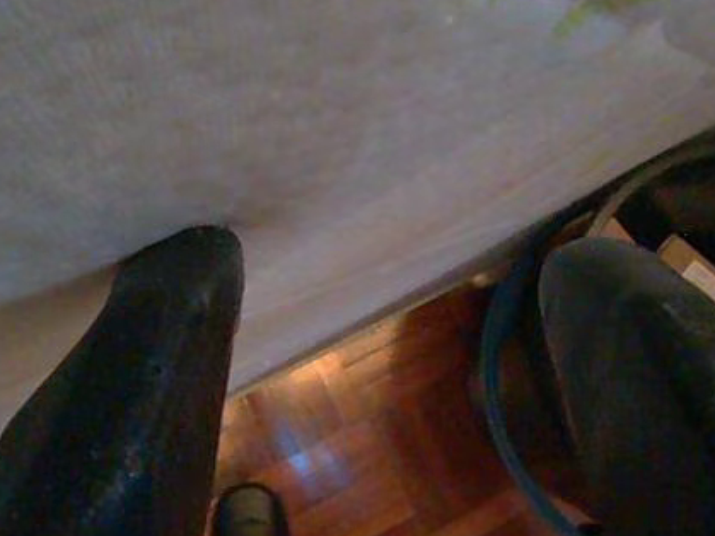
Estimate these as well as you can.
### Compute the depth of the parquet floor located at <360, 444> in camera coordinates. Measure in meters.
That's 0.631 m.

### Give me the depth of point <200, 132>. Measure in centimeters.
I'd estimate 6.8 cm.

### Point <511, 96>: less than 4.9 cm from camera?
No

